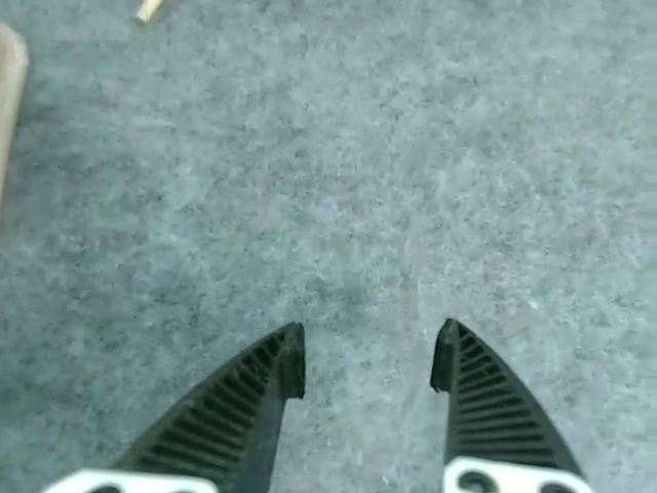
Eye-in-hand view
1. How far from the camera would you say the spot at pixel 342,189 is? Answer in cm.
16.1 centimetres
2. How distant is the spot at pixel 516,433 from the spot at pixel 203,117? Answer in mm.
138 millimetres
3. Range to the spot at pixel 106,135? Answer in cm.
16.2 centimetres
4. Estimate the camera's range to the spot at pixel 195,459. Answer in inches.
3.2 inches
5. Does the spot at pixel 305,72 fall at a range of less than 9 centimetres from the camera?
No
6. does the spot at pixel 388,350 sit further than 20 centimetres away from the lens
No
